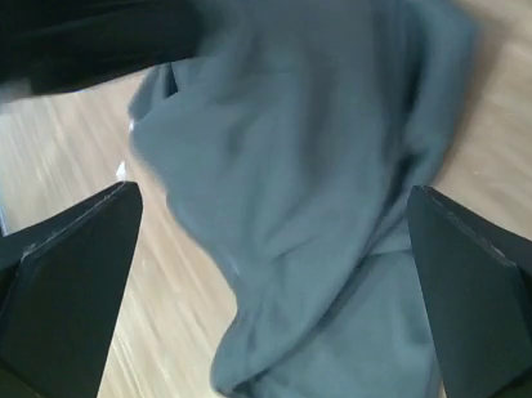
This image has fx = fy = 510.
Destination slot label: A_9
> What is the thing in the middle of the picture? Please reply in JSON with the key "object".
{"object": "crumpled grey-blue cloth"}
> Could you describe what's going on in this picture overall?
A crumpled grey-blue cloth lies on a light wood-toned surface, seen up close and a bit blurry. Dark gripper jaws show at the left and right edges, and a blurred dark shape covers the upper left.
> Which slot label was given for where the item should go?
A_9
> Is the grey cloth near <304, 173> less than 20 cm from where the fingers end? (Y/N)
Y.
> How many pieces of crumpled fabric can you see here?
Just one
